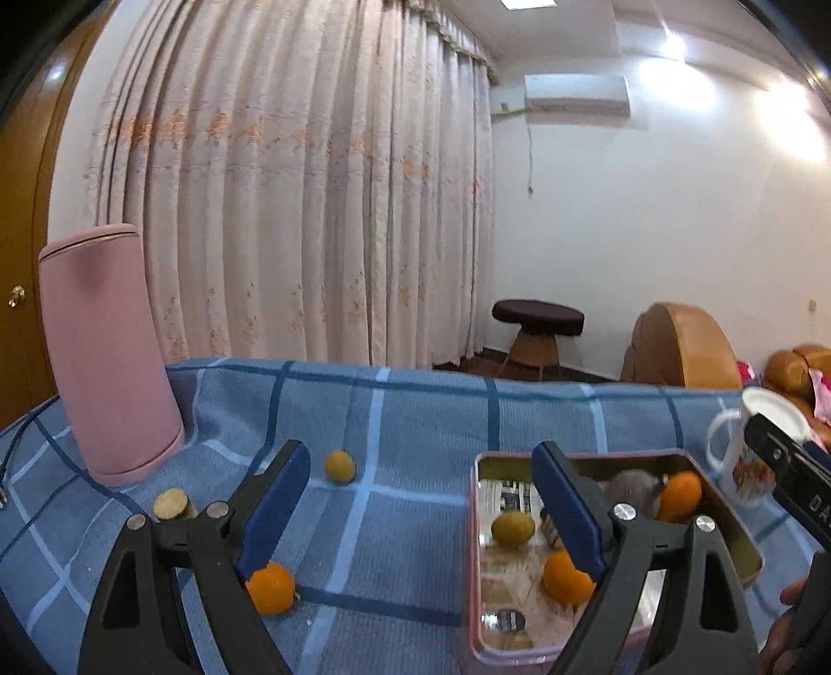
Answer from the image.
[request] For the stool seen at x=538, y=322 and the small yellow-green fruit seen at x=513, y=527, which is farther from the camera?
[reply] The stool
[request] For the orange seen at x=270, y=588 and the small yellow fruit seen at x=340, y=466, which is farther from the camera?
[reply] The small yellow fruit
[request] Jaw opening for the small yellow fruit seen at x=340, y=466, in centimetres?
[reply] Around 2.8 cm
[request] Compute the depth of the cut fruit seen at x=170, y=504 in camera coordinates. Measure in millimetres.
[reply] Around 158 mm
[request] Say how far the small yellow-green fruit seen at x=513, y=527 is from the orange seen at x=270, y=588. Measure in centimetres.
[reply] Around 15.2 cm
